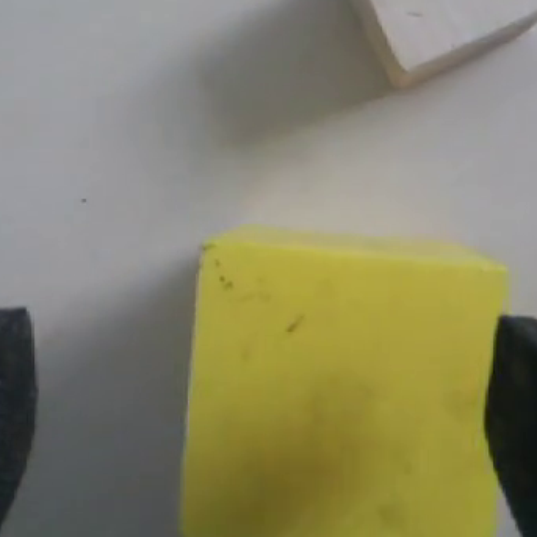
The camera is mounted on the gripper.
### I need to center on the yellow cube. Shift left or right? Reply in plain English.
Pretty sure it's right.

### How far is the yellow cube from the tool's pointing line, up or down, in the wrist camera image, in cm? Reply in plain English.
Nudge it 3 cm down.

